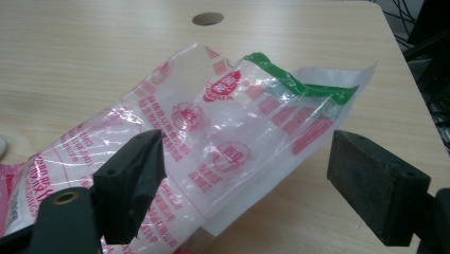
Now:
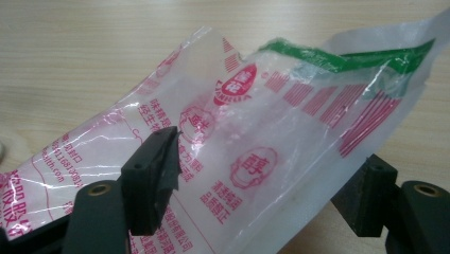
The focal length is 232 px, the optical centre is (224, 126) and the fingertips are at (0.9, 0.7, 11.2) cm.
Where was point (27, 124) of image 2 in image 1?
[29, 125]
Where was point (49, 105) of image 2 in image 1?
[50, 109]
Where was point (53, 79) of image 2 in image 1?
[54, 86]
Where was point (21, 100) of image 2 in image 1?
[23, 103]
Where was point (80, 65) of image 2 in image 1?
[80, 74]
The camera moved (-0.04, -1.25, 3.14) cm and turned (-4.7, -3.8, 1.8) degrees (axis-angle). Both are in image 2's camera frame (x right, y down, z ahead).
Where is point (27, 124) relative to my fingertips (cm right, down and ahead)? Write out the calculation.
Same point in image 1: (29, 125)
Lens distortion: small
With the camera's turn undone = (29, 125) rotated by (4.7, 3.8, -1.8) degrees = (53, 112)
Parallax in x = 53 - 27 = 26 px
Pixels from centre = 53 - 224 = -171 px
Depth = (focal length × move right - pixels from centre × move ahead) / parallax = (232 × (-0.04) - (-171) × 3.14) / 26 = (-9.28 - (-536.94)) / 26 = 527.66 / 26 = 20.3 cm
Right of the camera ≈ -17.5 cm
Down from the camera ≈ -0.2 cm
Offset = (right, down, depth) - fingertips = (-17.5, -0.2, 20.3) - (0.9, 0.7, 11.2) = (-18.4, -0.9, 9.1) cm
Between the fingers? no
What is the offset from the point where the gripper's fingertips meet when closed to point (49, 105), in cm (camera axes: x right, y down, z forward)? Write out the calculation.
Same point in image 1: (50, 109)
Lens distortion: small
With the camera's turn undone = (50, 109) rotated by (4.7, 3.8, -1.8) degrees = (71, 96)
Parallax in x = 71 - 49 = 22 px
Pixels from centre = 71 - 224 = -153 px
Depth = (focal length × move right - pixels from centre × move ahead) / parallax = (232 × (-0.04) - (-153) × 3.14) / 22 = (-9.28 - (-480.42)) / 22 = 471.14 / 22 = 21.4 cm
Right of the camera ≈ -16.4 cm
Down from the camera ≈ -2.0 cm
Offset = (right, down, depth) - fingertips = (-16.4, -2.0, 21.4) - (0.9, 0.7, 11.2) = (-17.3, -2.7, 10.2) cm
Between the fingers? no
